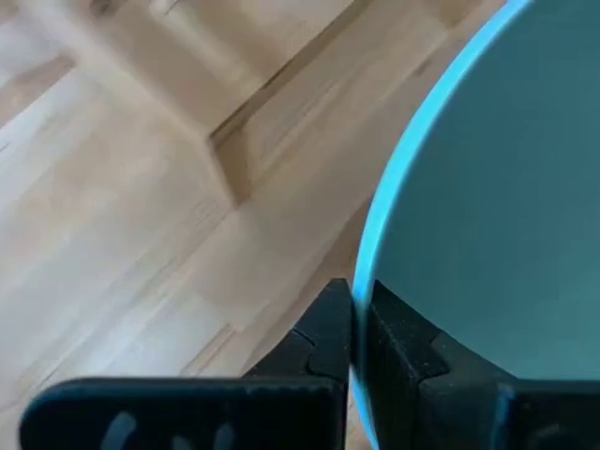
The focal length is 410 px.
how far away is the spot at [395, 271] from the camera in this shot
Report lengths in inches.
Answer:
4.2
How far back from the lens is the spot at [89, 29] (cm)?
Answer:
14.1
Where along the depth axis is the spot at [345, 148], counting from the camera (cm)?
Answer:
31.8
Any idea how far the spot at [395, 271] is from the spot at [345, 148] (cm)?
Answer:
22.4
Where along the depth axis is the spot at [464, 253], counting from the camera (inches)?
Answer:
4.5
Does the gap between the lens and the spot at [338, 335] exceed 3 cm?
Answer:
Yes.
